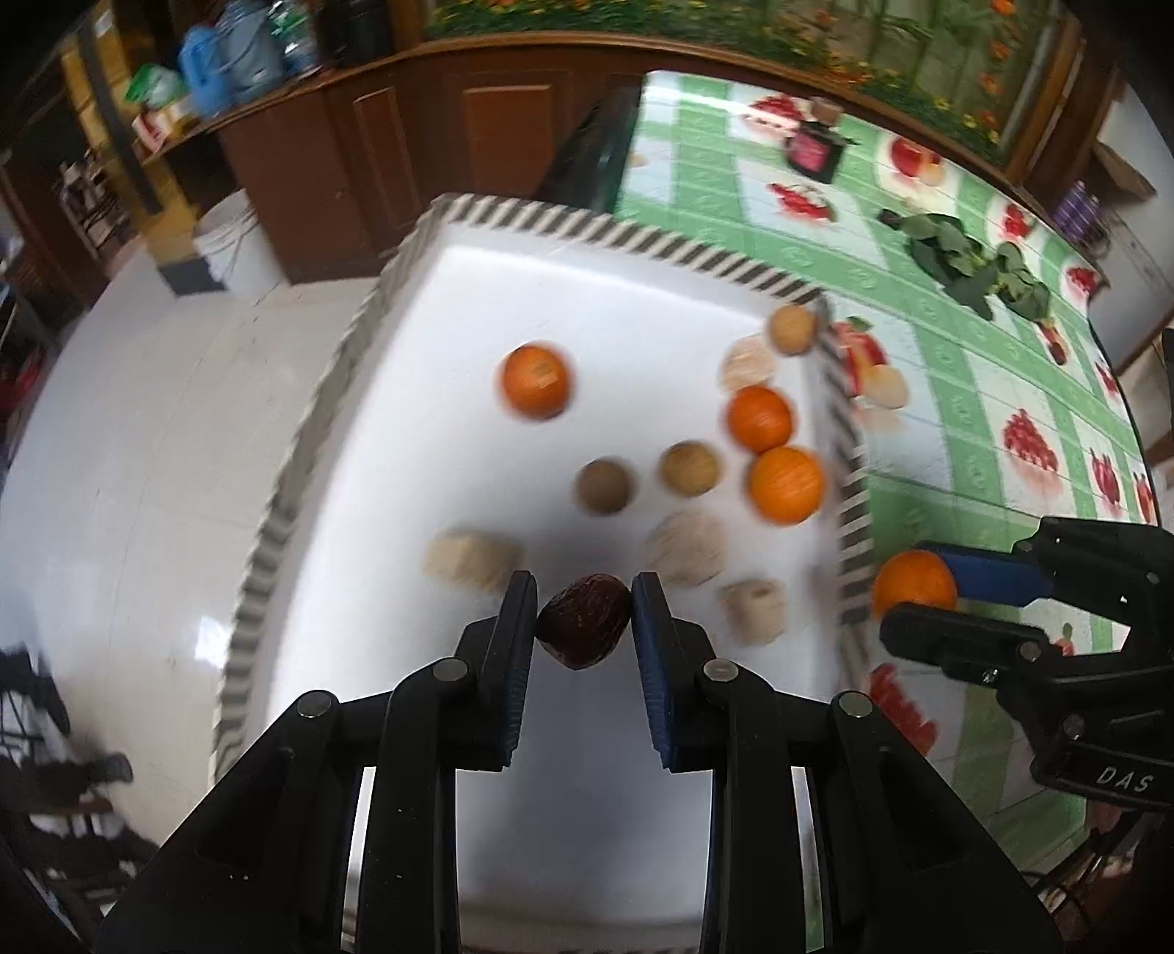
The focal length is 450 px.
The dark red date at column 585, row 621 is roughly 1.1 in across.
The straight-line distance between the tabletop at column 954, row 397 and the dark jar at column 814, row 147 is 11.2 in.
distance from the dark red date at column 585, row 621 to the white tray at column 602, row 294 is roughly 7.2 in
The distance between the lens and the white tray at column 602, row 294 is 9.1 in.
